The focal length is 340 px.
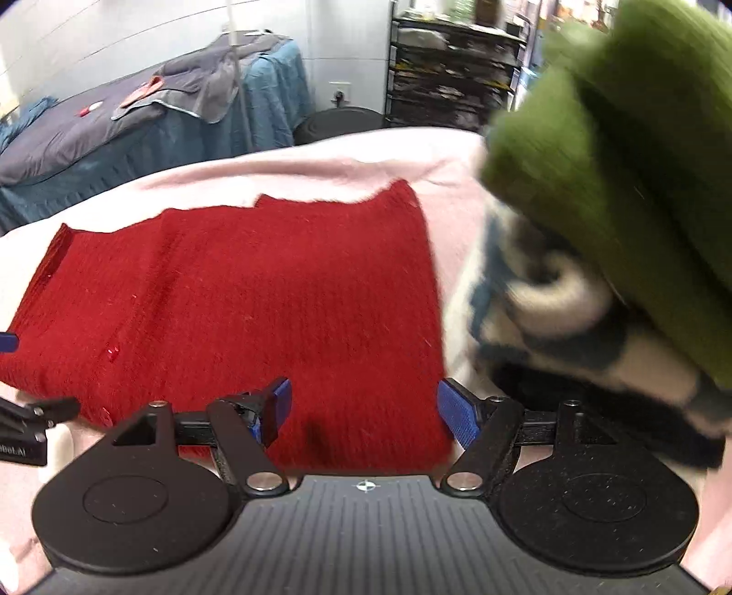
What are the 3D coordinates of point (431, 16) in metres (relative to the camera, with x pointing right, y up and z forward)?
(0.145, 0.678, 0.576)

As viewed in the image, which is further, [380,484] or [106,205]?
[106,205]

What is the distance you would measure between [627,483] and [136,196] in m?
0.547

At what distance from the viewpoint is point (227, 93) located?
0.598m

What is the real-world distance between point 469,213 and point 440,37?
616 mm

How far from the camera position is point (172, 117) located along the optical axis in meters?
0.581

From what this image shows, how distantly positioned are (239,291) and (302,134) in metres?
0.804

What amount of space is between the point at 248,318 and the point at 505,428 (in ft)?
0.588

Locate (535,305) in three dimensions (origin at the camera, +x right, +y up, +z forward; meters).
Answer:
(0.048, 0.000, 0.091)

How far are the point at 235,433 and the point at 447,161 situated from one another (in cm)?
33.2

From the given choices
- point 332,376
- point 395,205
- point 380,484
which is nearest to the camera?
point 380,484

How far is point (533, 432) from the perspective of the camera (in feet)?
0.258

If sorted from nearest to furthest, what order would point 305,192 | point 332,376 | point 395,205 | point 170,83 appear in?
point 332,376 < point 395,205 < point 305,192 < point 170,83

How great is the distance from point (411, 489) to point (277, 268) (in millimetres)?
194

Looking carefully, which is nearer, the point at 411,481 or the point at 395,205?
the point at 411,481

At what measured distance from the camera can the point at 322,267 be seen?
0.722ft

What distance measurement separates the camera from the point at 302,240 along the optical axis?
0.244 meters

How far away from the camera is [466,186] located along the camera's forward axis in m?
0.299

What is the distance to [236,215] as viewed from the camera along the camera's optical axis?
0.899ft

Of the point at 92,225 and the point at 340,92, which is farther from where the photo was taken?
the point at 340,92

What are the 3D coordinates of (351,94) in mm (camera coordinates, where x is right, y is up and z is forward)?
(-65, 765, 1071)

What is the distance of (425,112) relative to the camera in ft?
2.495

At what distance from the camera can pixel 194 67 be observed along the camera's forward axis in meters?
0.579
